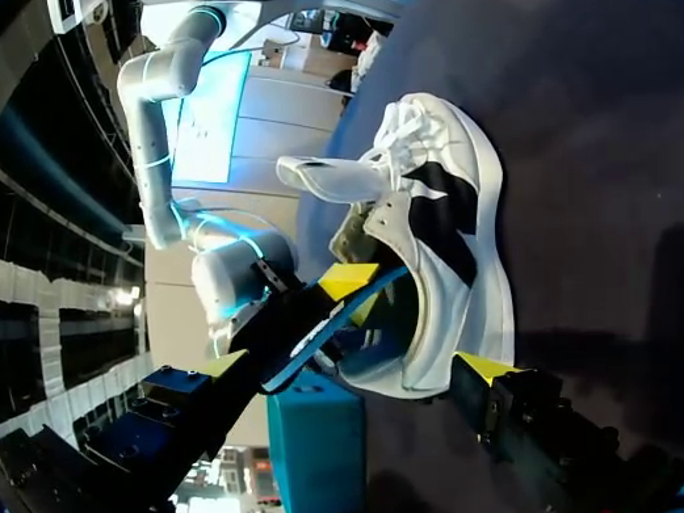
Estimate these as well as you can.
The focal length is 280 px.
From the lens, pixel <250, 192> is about two hundred twenty centimetres away.
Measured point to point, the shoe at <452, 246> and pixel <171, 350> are two hundred fifty-two centimetres apart.
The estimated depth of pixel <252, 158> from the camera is two hundred twenty-one centimetres.
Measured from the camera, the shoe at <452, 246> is eighteen centimetres away.
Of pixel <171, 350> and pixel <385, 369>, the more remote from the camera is pixel <171, 350>.
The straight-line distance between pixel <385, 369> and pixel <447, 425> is fifteen centimetres.
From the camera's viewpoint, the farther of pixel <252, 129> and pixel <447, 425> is pixel <252, 129>.
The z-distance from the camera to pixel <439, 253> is seventeen centimetres.
